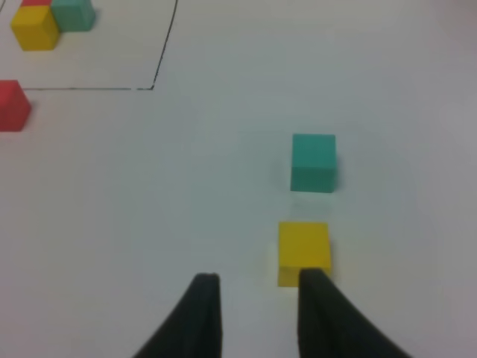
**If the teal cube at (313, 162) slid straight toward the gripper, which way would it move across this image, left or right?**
left

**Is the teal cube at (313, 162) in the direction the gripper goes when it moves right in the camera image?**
yes

